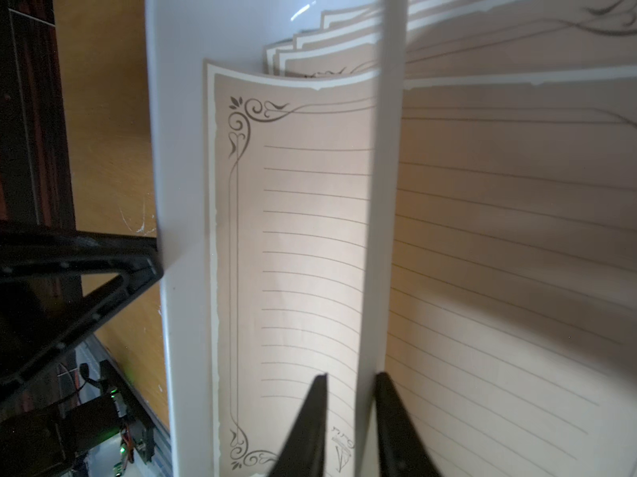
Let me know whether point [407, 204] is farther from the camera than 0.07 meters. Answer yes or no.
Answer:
yes
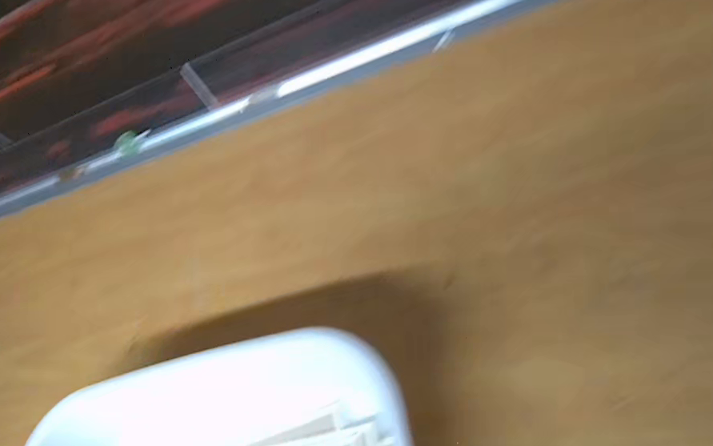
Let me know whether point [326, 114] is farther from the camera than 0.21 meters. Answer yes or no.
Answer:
yes
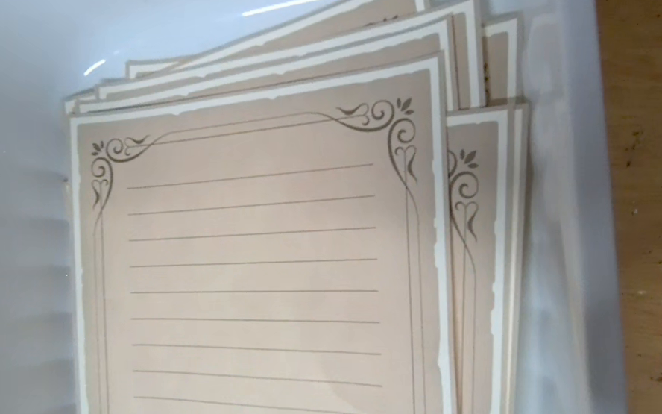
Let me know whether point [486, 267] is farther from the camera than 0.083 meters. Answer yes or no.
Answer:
yes
